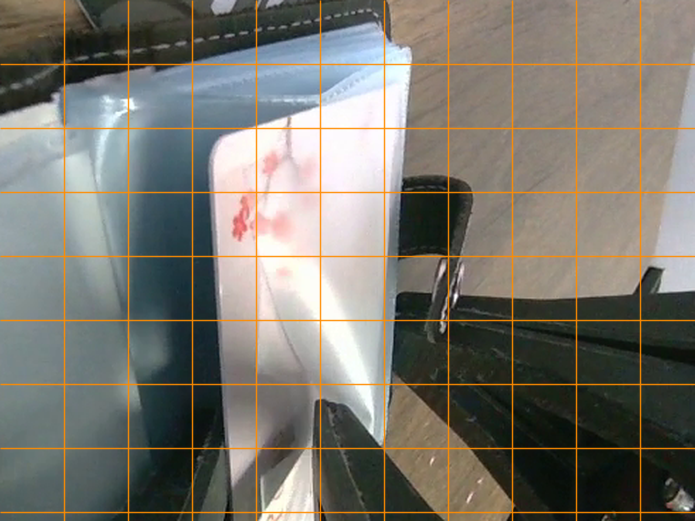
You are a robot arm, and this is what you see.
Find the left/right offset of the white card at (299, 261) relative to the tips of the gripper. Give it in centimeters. Right by 0.4 cm.
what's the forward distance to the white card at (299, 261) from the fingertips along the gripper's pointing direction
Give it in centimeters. 0.6 cm.
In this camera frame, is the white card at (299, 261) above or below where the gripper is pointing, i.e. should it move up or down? Up.
